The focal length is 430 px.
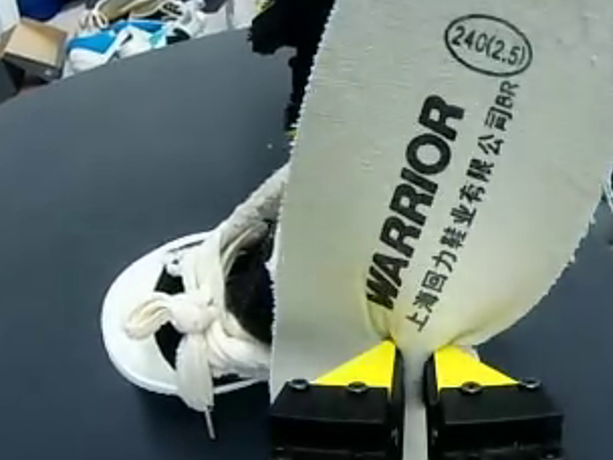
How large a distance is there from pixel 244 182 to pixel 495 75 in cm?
34.9

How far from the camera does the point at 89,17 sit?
1104 millimetres

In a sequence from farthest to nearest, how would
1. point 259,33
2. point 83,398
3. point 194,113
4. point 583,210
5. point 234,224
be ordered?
point 194,113 > point 83,398 > point 259,33 > point 234,224 > point 583,210

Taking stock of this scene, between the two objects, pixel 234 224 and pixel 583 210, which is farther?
pixel 234 224

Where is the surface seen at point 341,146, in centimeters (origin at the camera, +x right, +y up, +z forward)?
(0.7, 1.8, 9.2)

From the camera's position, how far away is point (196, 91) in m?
0.527

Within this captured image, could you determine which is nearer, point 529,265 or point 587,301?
point 529,265

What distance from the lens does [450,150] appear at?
0.083 m

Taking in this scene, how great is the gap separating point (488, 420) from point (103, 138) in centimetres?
51.8

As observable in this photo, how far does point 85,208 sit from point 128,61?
322 mm

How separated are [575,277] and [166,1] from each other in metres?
1.271

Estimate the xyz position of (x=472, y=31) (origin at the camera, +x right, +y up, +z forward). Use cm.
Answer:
(3.1, 3.9, 7.2)

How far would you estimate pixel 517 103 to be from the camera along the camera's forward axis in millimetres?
74

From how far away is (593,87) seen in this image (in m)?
0.066

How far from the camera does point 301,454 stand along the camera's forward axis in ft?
0.248

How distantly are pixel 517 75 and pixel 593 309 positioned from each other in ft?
0.988

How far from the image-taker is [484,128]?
7.9cm

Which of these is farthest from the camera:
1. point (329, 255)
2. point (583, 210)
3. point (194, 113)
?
point (194, 113)

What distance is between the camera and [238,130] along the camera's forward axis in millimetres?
464

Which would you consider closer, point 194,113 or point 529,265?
point 529,265

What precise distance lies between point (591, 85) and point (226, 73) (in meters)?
0.546

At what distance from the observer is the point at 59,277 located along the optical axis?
35.0 cm

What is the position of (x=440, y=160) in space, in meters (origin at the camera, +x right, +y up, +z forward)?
(0.028, 0.015, 0.085)
